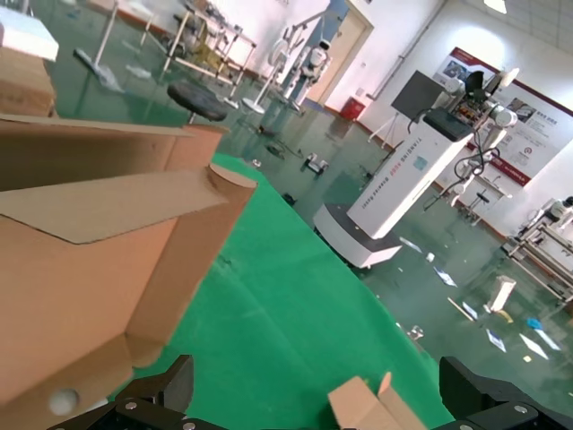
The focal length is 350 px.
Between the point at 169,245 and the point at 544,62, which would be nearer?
the point at 169,245

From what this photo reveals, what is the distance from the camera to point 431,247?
385.3cm

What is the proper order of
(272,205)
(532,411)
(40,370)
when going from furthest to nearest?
(272,205), (40,370), (532,411)

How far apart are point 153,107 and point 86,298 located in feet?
10.07

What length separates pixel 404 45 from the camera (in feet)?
20.22

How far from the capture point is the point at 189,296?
0.39m

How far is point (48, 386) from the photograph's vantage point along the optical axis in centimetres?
32.3

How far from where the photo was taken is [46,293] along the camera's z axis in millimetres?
263

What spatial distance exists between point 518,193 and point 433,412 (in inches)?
243.79

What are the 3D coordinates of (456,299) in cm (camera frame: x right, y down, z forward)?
(152.4, 75.8, 310.8)

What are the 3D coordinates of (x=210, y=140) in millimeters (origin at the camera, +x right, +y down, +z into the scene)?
(-81, -79, 374)

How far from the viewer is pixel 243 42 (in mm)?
4720

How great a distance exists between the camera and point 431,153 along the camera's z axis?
2.17 m

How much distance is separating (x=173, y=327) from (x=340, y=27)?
232.10 inches

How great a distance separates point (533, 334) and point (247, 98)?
13.798 ft

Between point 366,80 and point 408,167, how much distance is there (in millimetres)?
4553

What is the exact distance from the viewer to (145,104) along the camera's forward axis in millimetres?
2981

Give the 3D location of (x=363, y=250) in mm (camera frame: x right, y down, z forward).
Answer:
(494, 227, 2248)

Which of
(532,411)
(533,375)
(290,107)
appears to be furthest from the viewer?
(290,107)

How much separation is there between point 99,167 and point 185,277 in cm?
14.8

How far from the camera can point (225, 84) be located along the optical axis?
4723mm

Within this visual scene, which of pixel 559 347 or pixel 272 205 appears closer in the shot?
pixel 272 205

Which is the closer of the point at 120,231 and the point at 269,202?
the point at 120,231
